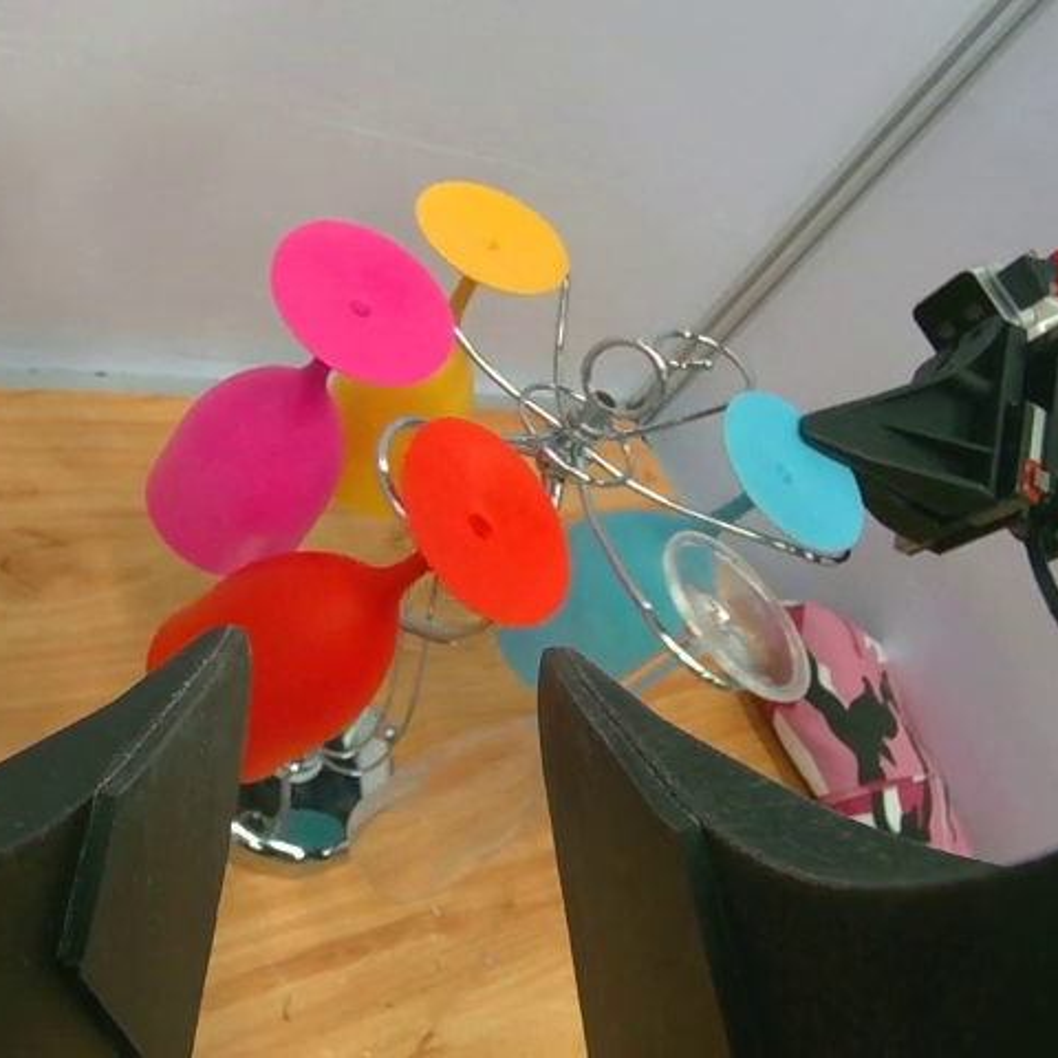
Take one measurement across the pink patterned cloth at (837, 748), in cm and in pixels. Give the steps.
Actual span ~ 10.2 cm
Edge pixels: (798, 767), (904, 719)
Apparent span = sqrt((904 - 798)**2 + (767 - 719)**2) = 116 px
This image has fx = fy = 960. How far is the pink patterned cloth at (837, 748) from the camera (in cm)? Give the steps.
Distance = focal length * actual span / apparent span = 960 * 10.2 / 116 = 84.4 cm
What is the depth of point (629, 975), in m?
0.088
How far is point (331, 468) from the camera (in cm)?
41.3
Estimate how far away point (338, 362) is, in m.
0.326
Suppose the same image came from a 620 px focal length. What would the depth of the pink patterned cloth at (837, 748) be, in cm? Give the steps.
Distance = focal length * actual span / apparent span = 620 * 10.2 / 116 = 54.5 cm
